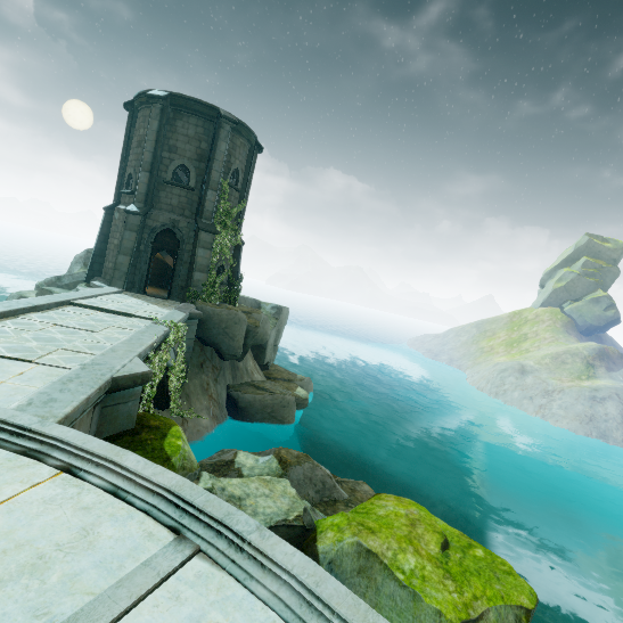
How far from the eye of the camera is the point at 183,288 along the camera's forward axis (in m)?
18.6

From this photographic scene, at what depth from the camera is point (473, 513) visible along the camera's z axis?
88.6ft

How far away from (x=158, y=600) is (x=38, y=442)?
2.33 meters

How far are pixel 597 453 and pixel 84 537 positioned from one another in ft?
128

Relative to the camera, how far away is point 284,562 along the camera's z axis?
287cm

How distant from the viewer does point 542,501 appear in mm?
26855

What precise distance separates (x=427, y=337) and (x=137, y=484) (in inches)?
2989

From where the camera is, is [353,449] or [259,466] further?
[353,449]

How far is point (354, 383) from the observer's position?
2240 inches

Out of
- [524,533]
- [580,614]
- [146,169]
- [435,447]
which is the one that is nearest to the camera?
[146,169]

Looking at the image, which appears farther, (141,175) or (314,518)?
(141,175)

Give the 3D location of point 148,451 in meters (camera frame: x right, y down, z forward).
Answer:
(-2.88, 2.47, 6.28)

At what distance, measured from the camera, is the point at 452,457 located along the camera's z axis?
104ft

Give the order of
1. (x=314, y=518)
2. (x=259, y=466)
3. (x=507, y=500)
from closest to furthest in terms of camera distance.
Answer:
1. (x=314, y=518)
2. (x=259, y=466)
3. (x=507, y=500)

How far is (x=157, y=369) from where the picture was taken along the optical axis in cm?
980

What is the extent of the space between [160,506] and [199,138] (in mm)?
18593

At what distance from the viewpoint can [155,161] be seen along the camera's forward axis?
692 inches

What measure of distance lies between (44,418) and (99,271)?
59.1 feet

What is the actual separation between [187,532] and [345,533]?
4.85 metres

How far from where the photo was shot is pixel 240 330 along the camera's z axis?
1810 centimetres

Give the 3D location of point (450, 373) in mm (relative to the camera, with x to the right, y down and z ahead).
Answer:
(20820, 9299, 55776)

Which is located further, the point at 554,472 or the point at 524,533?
the point at 554,472

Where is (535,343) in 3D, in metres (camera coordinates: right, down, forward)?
(31.26, 4.48, 52.23)
